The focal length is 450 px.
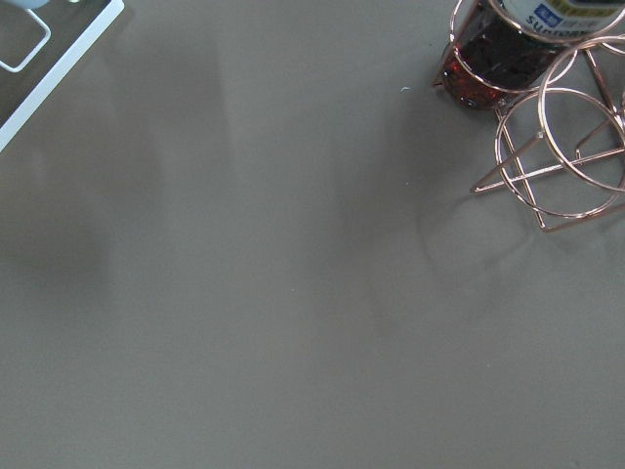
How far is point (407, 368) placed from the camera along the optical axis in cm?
32.5

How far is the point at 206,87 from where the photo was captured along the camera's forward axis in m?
0.361

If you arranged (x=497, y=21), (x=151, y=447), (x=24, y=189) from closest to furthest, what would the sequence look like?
1. (x=497, y=21)
2. (x=151, y=447)
3. (x=24, y=189)

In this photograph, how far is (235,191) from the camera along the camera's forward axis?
34.7 centimetres

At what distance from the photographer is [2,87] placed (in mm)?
353

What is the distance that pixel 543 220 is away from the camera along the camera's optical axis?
0.344m

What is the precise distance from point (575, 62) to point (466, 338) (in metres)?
0.240

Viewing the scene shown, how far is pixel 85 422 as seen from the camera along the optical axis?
0.318m

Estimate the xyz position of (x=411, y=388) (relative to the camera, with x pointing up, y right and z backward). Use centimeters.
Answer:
(-10.7, 7.0, -32.3)

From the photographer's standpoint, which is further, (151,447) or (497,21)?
(151,447)

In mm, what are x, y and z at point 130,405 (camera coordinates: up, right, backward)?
(-119, -129, -320)

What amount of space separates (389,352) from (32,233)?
0.280m

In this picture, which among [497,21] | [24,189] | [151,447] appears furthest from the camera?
[24,189]

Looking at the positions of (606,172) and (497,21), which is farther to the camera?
(606,172)

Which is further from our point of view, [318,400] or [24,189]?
[24,189]

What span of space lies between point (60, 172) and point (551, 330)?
38.7cm

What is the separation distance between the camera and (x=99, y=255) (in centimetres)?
33.8

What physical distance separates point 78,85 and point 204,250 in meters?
0.170

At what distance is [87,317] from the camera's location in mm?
331

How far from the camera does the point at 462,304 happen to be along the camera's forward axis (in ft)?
1.092

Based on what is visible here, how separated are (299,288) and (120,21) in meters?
0.263

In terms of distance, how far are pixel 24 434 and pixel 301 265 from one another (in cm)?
22.7

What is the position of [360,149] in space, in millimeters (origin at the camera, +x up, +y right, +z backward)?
(68, 37, -353)
